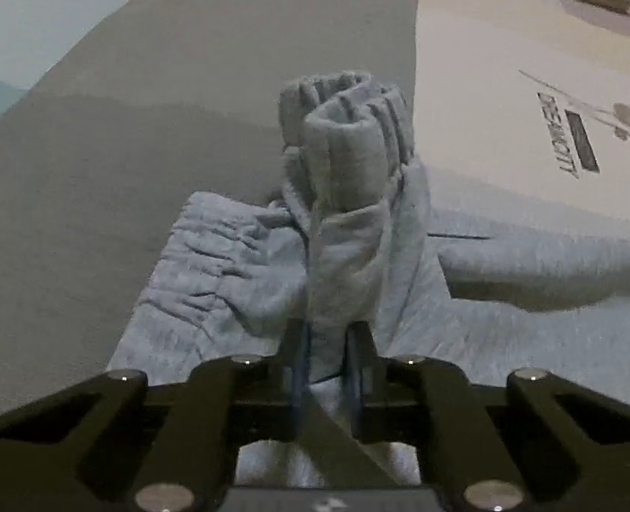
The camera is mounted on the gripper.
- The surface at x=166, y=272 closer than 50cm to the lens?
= Yes.
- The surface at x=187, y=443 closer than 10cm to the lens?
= Yes.
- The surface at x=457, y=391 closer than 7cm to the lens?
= No.
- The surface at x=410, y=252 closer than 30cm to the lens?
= Yes.
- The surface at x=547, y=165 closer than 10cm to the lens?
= No.
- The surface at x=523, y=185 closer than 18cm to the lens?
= No.
